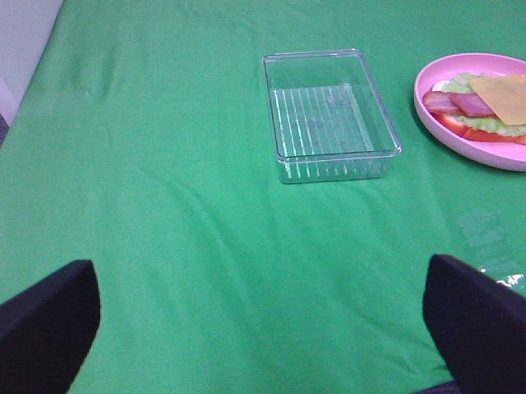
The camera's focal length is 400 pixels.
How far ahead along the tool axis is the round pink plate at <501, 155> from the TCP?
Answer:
32.2cm
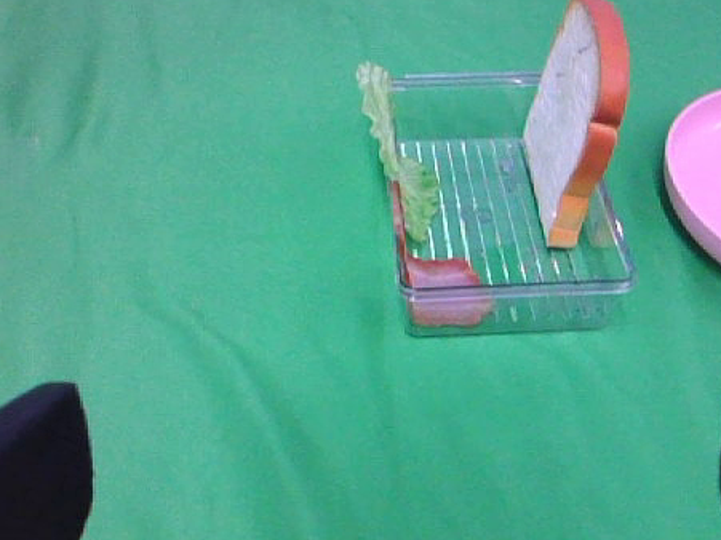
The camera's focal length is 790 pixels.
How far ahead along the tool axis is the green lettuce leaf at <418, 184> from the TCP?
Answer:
41.4cm
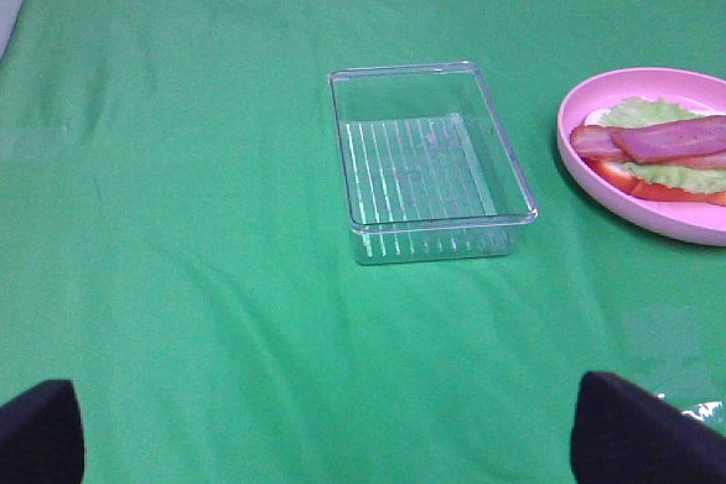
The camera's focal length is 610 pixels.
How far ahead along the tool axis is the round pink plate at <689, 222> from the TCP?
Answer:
32.2cm
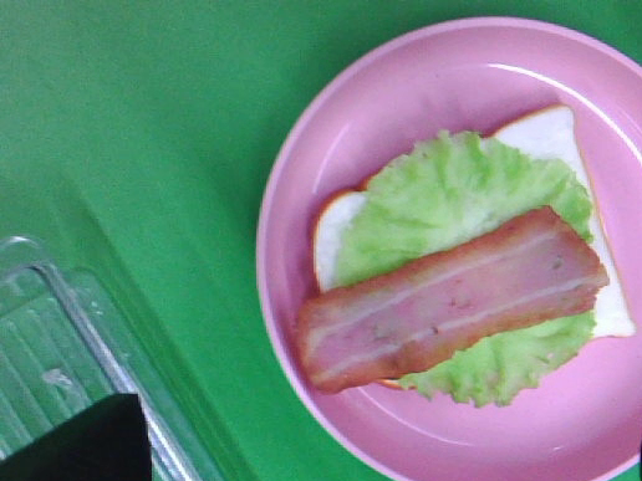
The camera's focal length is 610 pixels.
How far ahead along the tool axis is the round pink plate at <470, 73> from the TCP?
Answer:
18.6cm
